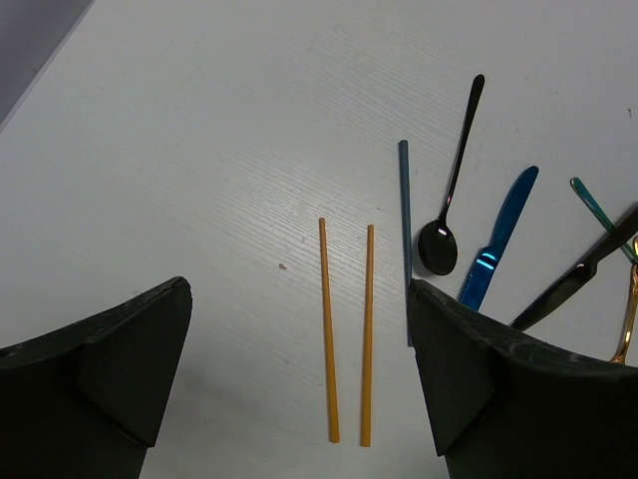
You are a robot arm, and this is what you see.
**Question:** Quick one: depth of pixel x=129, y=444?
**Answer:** 10.2 centimeters

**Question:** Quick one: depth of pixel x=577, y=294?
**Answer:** 37.9 centimeters

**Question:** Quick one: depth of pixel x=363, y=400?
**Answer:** 33.2 centimeters

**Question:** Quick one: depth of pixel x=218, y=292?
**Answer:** 32.4 centimeters

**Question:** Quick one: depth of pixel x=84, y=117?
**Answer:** 32.3 centimeters

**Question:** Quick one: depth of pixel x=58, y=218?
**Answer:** 31.1 centimeters

